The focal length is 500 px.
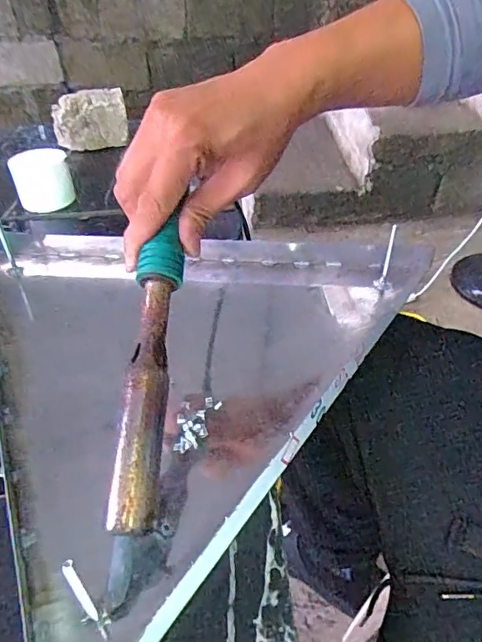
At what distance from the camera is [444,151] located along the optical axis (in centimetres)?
163.4

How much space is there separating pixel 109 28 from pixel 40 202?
215.9 centimetres

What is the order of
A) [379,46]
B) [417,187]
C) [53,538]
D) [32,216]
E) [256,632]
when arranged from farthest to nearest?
1. [417,187]
2. [32,216]
3. [379,46]
4. [53,538]
5. [256,632]

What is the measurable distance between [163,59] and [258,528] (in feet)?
9.216

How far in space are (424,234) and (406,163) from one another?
0.244 metres

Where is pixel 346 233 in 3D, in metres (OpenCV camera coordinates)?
(0.366, -0.306, 1.737)

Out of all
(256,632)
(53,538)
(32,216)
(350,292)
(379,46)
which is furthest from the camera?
(32,216)

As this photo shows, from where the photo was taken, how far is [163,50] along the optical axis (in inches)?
101.20

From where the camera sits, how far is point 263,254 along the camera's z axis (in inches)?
19.95

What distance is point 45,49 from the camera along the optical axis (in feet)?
7.520

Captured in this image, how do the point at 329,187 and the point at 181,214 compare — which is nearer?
the point at 181,214

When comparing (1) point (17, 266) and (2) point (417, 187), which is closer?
(1) point (17, 266)

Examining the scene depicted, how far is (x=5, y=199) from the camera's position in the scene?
0.629 metres

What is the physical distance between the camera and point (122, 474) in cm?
26.5

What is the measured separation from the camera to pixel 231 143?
0.306 m

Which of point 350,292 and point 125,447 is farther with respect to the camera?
point 350,292

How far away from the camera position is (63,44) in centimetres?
231.5

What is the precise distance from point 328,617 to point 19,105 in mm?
2579

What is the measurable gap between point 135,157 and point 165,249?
0.063m

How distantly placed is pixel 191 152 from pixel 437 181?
161.1 centimetres

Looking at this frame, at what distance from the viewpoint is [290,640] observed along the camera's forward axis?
0.820 ft

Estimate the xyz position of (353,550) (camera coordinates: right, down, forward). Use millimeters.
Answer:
(158, 322, 698)

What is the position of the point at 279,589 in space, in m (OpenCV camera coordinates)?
(0.021, 0.145, 0.269)
